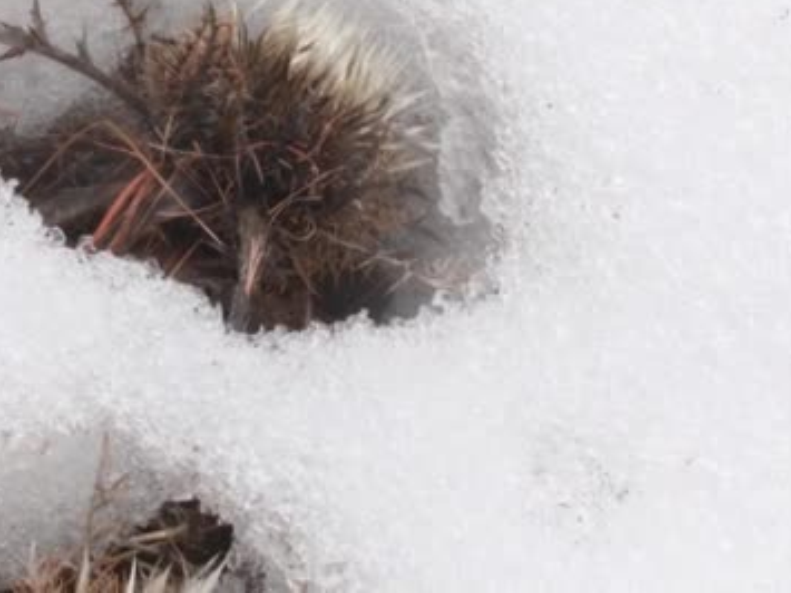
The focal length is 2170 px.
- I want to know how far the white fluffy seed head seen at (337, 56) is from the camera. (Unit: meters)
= 0.384
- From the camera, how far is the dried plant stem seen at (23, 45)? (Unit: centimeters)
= 37.1
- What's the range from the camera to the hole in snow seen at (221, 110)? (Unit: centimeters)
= 38.4
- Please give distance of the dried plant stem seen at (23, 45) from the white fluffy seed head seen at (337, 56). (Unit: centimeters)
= 5.6
